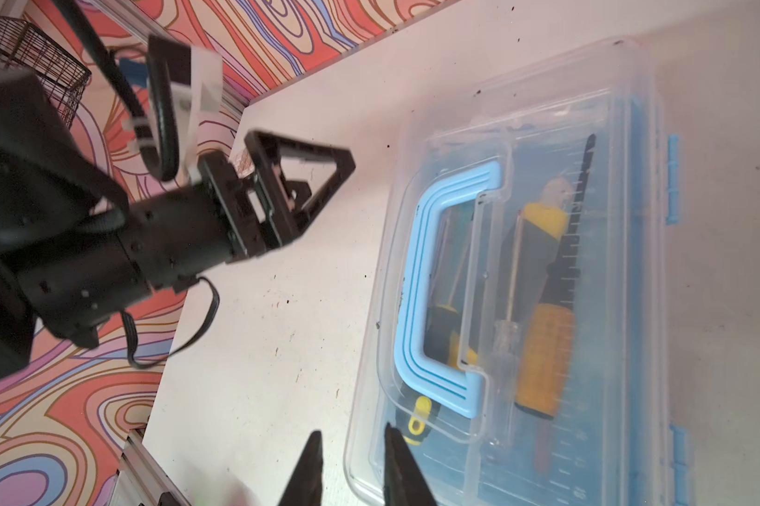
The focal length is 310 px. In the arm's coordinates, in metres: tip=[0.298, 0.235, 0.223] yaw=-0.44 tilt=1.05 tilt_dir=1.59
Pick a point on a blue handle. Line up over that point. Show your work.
Blue handle: pixel (452, 386)
Spot straight below the gripper: (507, 427)
Gap right in the picture: about 0.004 m
Gap up in the picture: about 0.022 m
Picture right, in the arm's axes = (cos(yaw), sin(yaw)) = (cos(-0.44), sin(-0.44)) = (0.905, -0.426)
Picture up, in the arm's axes = (-sin(yaw), cos(yaw)) = (0.426, 0.905)
Move = gap right * picture right + gap up * picture up = 0.004 * (0.905, -0.426) + 0.022 * (0.426, 0.905) = (0.013, 0.018) m
New position = tip + move = (0.298, 0.235) + (0.013, 0.018) = (0.311, 0.253) m
Length of the move = sqrt(0.013^2 + 0.018^2) = 0.022 m
Lined up before the move (within 0.02 m)? 0.022 >= 0.02, so no
